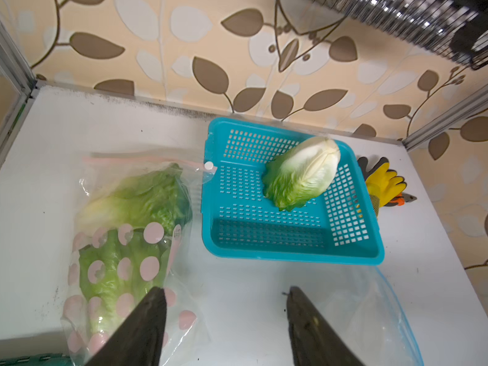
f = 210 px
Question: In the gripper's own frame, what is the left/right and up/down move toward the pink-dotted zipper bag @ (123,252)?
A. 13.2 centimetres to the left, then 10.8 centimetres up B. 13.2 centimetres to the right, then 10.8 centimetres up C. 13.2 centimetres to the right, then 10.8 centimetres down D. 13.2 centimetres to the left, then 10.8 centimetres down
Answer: D

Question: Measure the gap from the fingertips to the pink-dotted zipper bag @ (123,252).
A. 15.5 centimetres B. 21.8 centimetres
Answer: B

